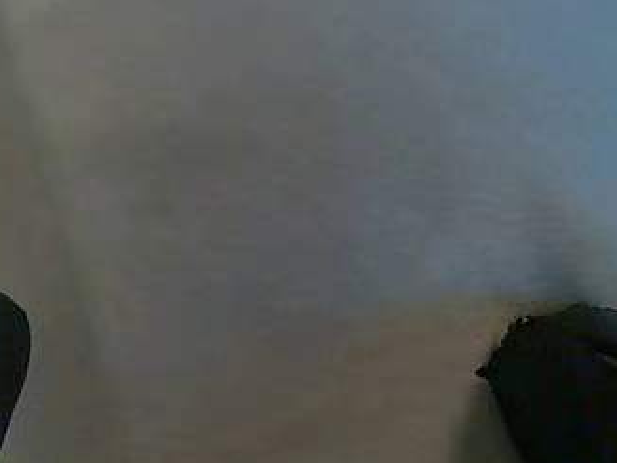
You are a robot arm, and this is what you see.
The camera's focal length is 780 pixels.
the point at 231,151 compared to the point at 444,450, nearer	The point at 444,450.
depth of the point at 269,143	0.119 metres.
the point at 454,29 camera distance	0.133 metres.
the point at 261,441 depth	0.103 metres.
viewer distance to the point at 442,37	0.132 metres.
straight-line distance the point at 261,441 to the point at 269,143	0.044 metres.
